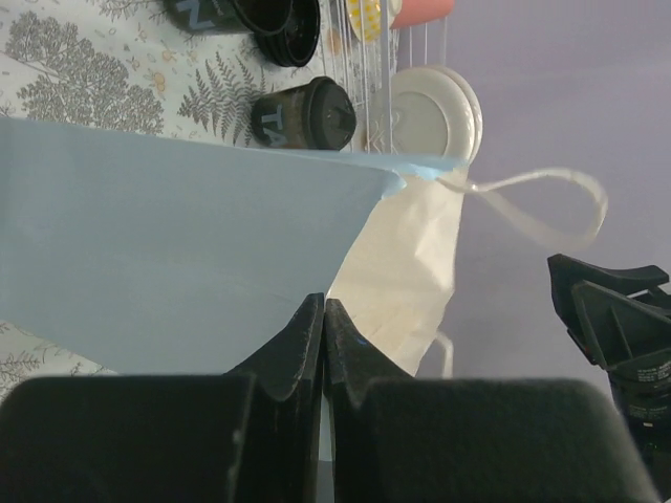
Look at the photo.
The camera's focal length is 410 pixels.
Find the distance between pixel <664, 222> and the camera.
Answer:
approximately 0.674 meters
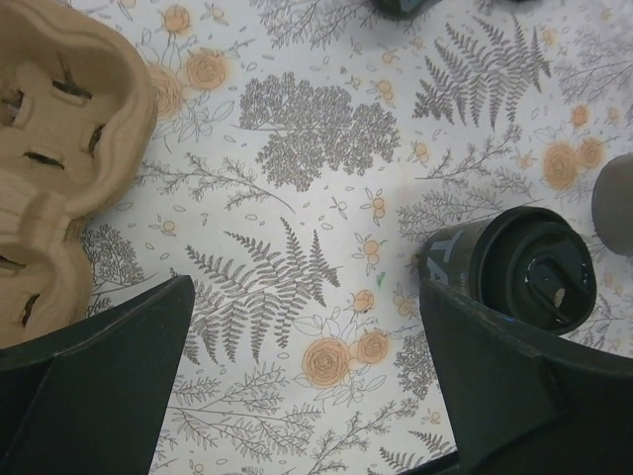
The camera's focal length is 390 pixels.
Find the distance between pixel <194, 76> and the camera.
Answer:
approximately 0.278 meters
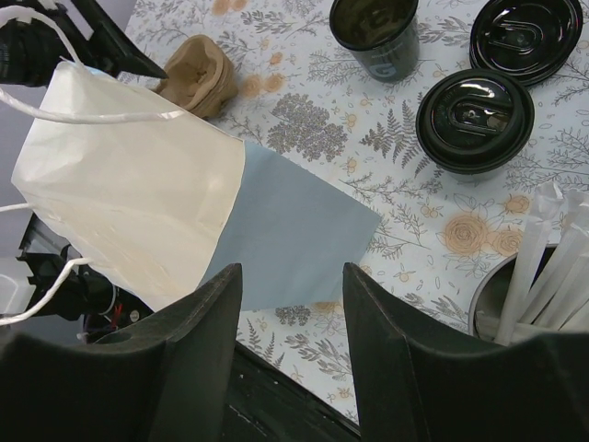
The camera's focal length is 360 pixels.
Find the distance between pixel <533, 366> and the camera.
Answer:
approximately 0.035 meters
